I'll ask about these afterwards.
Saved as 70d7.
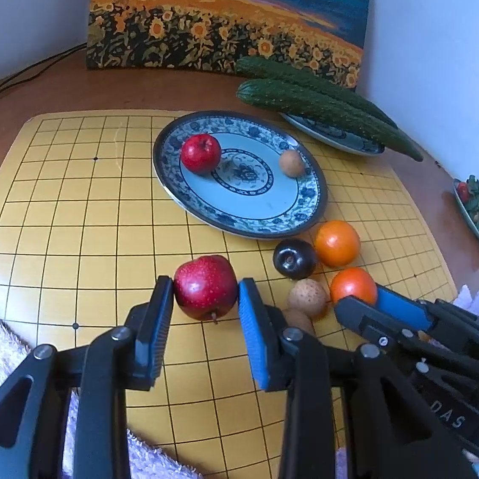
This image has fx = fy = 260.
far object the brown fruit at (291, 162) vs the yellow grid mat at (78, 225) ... The brown fruit.
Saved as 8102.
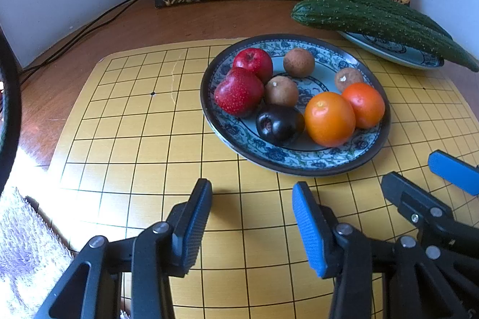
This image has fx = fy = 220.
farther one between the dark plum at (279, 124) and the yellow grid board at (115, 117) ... The yellow grid board.
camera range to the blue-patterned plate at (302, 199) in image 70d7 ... 20.4 centimetres.
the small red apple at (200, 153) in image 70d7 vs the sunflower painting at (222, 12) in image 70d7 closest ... The small red apple.
